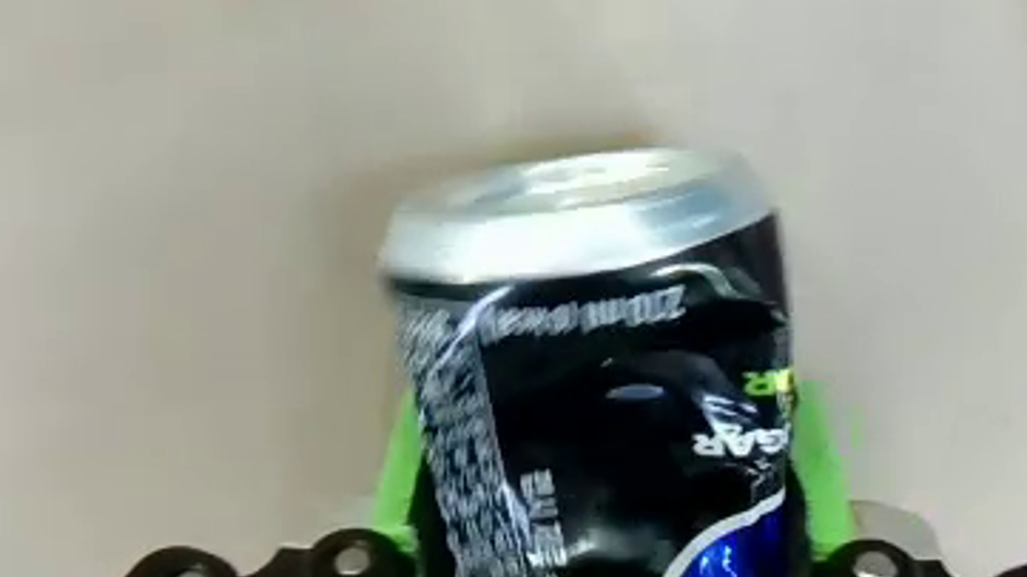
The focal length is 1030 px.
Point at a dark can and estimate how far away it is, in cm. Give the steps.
Pixel: (593, 302)
Edges: (440, 498), (786, 450)
Size in pixels = √((786 - 440)² + (498 - 450)²) = 349 px
Physical size ≈ 4.1 cm
Distance from the camera = focal length × physical size / size in pixels = 1030 × 4.1 / 349 = 12.1 cm
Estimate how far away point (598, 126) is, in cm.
15.8
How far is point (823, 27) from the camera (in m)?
0.16
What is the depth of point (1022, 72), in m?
0.16
